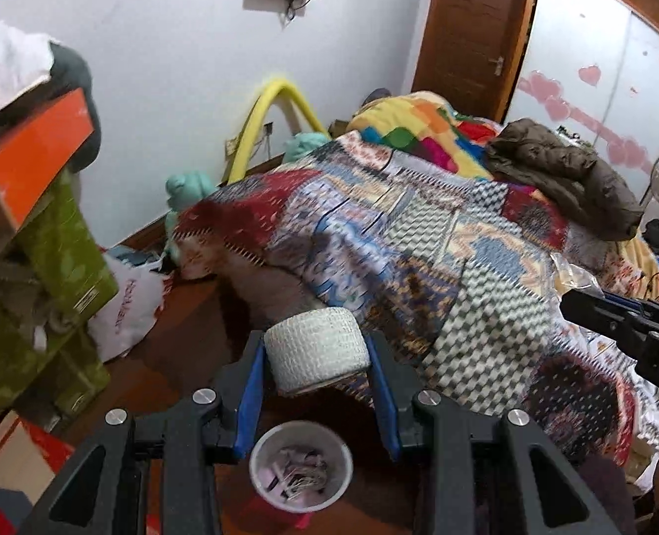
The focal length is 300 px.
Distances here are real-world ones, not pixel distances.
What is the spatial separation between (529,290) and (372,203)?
1.120 ft

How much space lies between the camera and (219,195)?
0.508 meters

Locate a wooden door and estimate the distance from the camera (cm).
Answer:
[471, 24], 190.8 cm

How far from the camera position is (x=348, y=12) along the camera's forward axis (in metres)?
1.329

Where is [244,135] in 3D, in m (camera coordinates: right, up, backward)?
(-0.357, 0.565, -1.173)

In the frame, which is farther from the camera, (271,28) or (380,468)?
(271,28)

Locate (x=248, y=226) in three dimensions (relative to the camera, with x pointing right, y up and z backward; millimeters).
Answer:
(-134, 68, -490)

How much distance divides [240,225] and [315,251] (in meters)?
0.144

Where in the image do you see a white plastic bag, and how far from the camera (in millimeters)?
(132,311), 721 millimeters

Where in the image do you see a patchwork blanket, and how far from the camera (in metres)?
(441,252), 0.519 metres

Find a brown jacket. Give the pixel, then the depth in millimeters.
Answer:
[565, 168], 615 millimeters

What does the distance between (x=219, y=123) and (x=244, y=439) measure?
127.5 centimetres

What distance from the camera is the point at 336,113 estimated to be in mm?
1850

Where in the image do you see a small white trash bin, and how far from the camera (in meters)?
[300, 469], 0.591 meters

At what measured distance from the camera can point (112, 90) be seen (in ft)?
2.032

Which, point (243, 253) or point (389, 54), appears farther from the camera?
point (389, 54)

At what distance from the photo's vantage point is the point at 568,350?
38.1 centimetres

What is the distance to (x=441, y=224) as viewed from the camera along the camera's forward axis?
23.06 inches

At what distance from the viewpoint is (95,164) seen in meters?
0.704

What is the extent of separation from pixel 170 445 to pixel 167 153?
45.12 inches

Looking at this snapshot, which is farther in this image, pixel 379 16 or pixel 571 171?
pixel 379 16

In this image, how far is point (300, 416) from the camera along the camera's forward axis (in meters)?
0.714

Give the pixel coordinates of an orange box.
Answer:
[28, 163]
